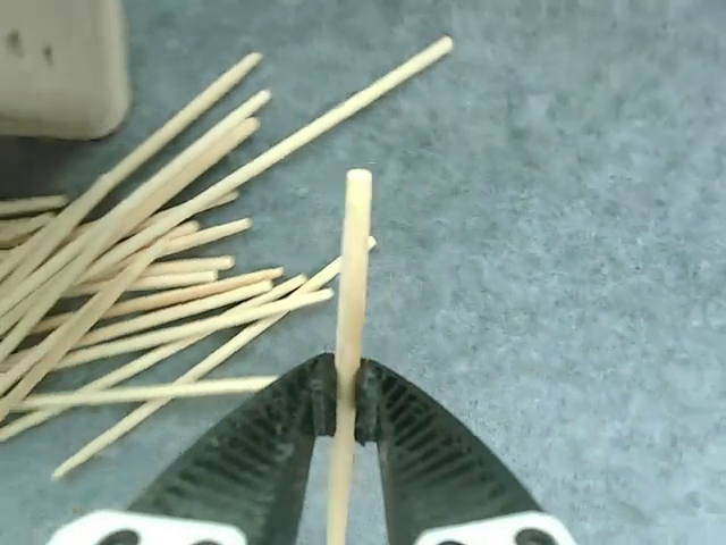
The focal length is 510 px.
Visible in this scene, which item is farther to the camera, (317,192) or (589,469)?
(589,469)

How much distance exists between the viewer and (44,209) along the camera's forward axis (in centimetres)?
22.2

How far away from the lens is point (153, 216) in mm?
218

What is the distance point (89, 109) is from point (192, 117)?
0.123ft

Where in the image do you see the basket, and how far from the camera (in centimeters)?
(57,63), 16.7 centimeters

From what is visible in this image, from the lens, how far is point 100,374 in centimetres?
23.9

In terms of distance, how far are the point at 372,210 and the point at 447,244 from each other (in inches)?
1.43

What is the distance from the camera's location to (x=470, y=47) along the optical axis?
0.211m

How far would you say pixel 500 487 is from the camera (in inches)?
3.39

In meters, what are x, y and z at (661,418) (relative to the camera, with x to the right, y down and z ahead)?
(0.133, 0.068, 0.239)

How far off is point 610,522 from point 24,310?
0.937 feet

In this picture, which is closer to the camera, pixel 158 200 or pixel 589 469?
pixel 158 200

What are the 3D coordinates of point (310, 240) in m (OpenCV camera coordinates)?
(-0.029, -0.015, 0.226)

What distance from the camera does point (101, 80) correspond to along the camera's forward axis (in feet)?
0.639

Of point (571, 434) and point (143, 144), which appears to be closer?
point (143, 144)

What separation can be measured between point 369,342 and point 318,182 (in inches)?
2.99

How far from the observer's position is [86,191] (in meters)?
0.214

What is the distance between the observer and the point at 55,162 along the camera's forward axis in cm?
22.2
